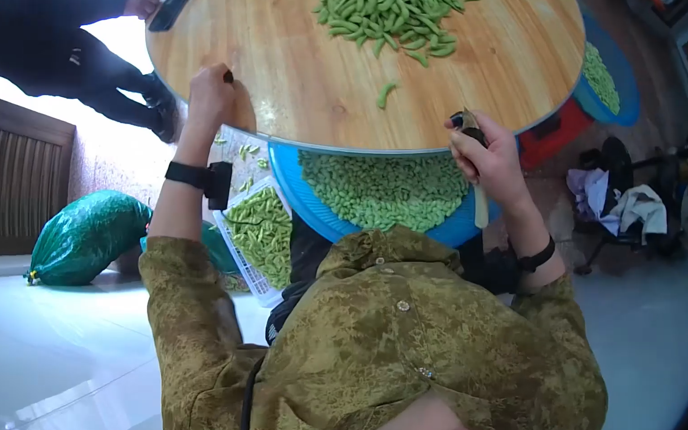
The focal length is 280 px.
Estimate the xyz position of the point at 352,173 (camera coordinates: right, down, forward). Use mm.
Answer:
(16, -75, 499)

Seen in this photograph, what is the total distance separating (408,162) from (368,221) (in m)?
0.147

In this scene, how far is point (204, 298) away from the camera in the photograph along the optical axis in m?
0.283

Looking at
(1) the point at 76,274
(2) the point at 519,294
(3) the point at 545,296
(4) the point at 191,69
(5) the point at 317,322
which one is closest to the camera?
(5) the point at 317,322

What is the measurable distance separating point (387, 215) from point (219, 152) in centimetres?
101.6

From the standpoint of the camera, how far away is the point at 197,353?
7.89 inches

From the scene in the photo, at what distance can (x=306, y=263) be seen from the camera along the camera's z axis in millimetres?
519

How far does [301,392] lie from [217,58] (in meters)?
0.504

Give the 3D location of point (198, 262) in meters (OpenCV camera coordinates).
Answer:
(-0.188, 0.065, 0.323)

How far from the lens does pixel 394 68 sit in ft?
1.242

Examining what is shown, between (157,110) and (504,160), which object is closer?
(504,160)

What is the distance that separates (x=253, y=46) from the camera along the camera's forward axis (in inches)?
15.42

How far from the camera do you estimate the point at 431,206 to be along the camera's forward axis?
490mm

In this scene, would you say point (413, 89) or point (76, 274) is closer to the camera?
point (413, 89)

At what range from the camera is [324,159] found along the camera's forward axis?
19.12 inches

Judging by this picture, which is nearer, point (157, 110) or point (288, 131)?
point (288, 131)

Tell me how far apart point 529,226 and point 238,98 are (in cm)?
45.3

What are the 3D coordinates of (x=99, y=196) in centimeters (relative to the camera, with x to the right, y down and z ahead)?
(-122.8, -7.5, 99.0)

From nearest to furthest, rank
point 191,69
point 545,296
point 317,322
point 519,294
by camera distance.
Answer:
point 317,322 < point 545,296 < point 519,294 < point 191,69

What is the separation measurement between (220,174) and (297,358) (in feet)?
0.889

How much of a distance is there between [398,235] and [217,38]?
0.467 metres

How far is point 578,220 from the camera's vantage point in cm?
99.9

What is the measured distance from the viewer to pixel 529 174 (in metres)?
1.144
